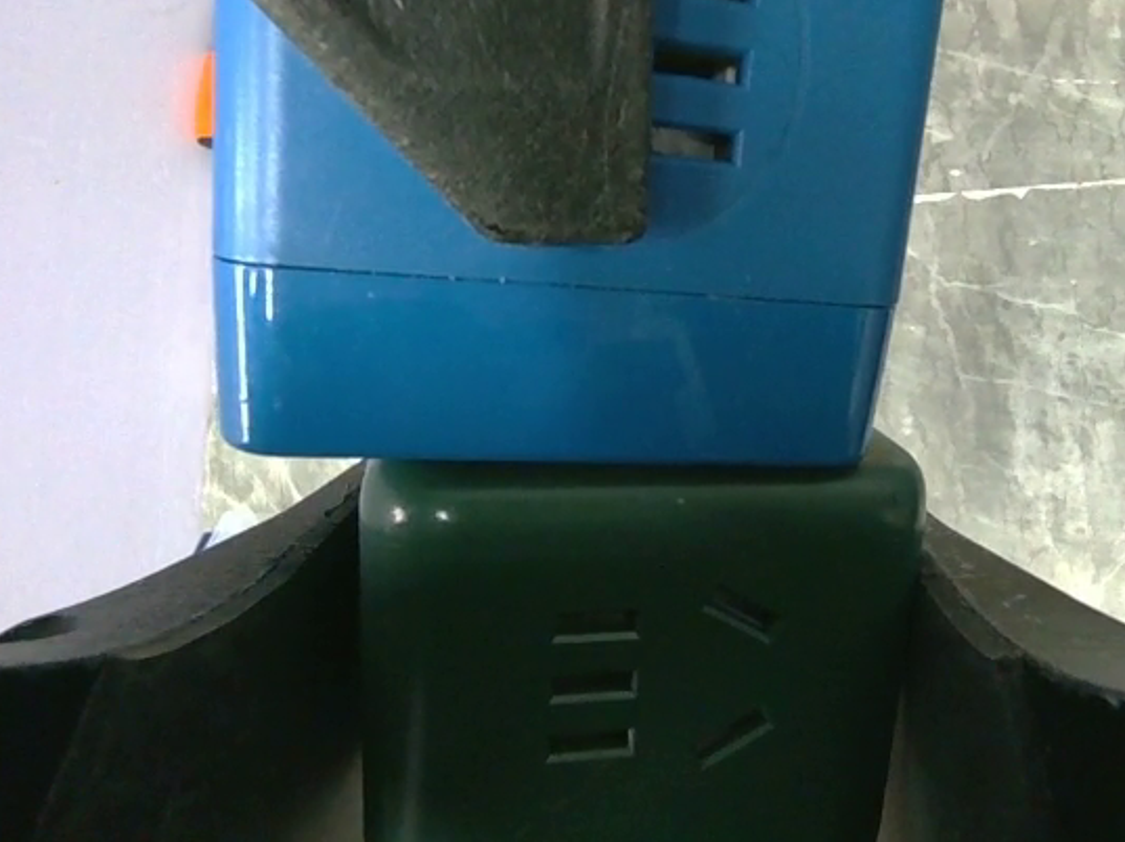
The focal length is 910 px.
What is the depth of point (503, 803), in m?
0.093
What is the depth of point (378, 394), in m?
0.085
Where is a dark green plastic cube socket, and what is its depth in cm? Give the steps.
Location: (637, 621)
Edges: (363, 650), (903, 650)
Apparent size = 903 - 363 = 540 px
Physical size ≈ 5.6 cm
Depth = focal length · physical size / apparent size = 910 · 5.6 / 540 = 9.4 cm
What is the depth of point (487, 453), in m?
0.087
